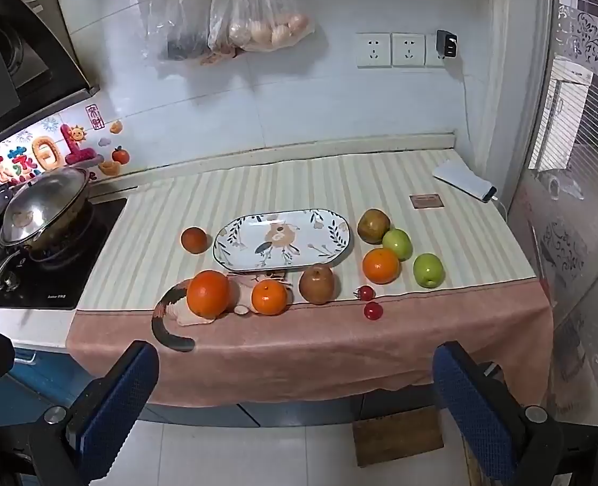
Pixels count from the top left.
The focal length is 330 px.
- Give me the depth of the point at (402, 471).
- 913 mm.
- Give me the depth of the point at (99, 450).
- 64 mm.
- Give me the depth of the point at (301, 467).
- 980 mm.
